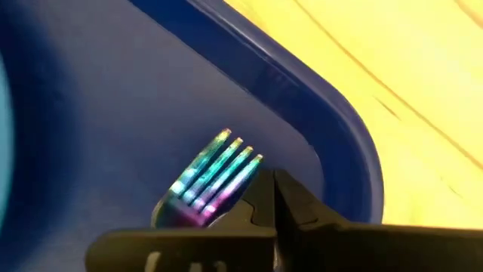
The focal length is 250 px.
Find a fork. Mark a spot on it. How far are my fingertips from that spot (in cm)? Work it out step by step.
Where the fingertips would meet: pixel (266, 181), depth ≈ 10.9 cm
Fork: pixel (208, 181), depth ≈ 12.1 cm
Forward = object depth - fingertip depth = 12.1 - 10.9 = 1.2 cm
Right of the fingertips ≈ -2.7 cm
Down from the fingertips ≈ 0.2 cm
Straight-line distance = √(forward² + right² + down²) = √(1.2² + (-2.7)² + 0.2²) = 3.0 cm
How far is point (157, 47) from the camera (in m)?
0.12
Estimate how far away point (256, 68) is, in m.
0.11
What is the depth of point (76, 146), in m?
0.12
